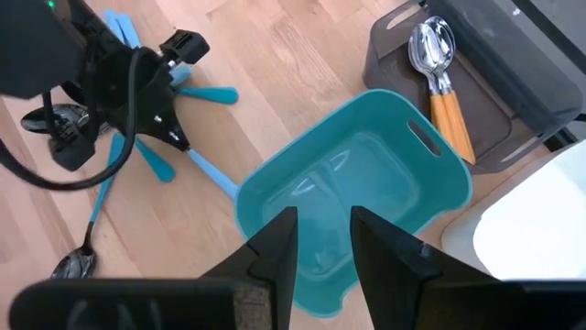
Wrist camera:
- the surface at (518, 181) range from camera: 31 cm
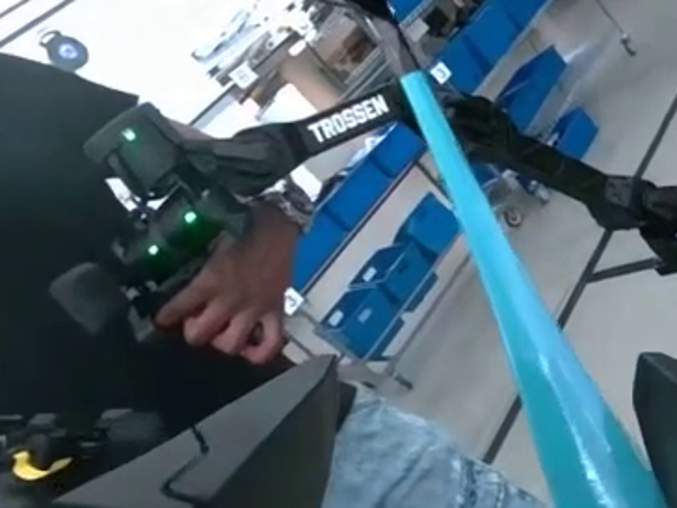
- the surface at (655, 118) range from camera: 330 cm
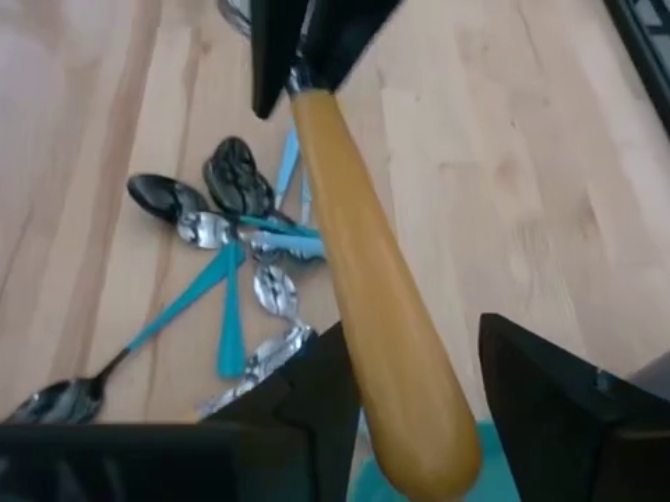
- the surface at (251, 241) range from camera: 38 cm
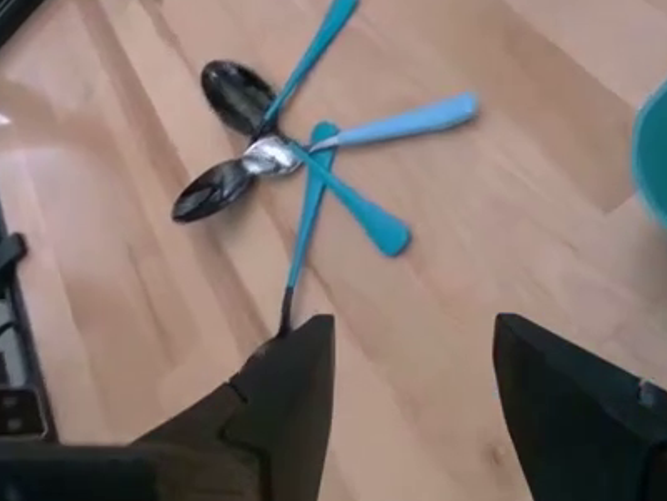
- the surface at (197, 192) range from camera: 36 cm
